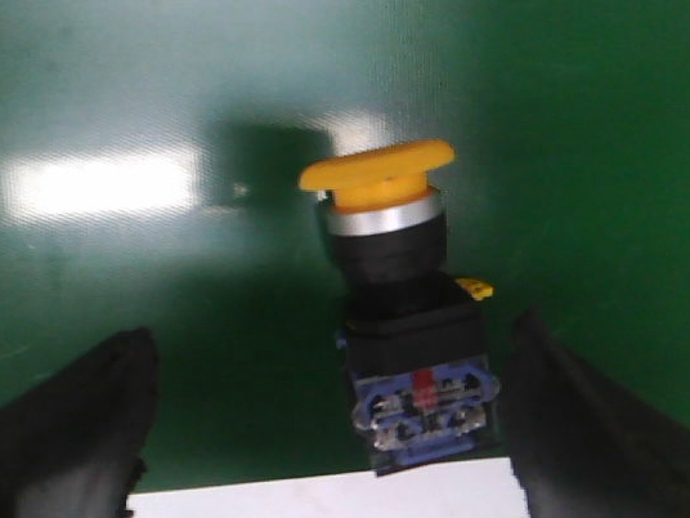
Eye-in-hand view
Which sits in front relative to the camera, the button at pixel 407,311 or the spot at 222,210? button at pixel 407,311
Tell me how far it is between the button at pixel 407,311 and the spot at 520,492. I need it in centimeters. 9.5
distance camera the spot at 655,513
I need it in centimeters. 7.0
